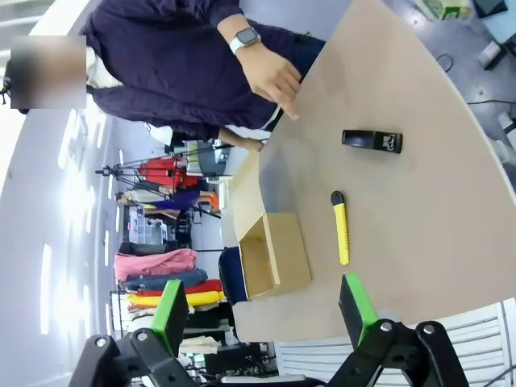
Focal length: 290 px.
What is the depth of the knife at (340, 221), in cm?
57.2
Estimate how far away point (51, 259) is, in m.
3.115
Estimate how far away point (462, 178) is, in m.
0.321
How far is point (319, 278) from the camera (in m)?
0.637
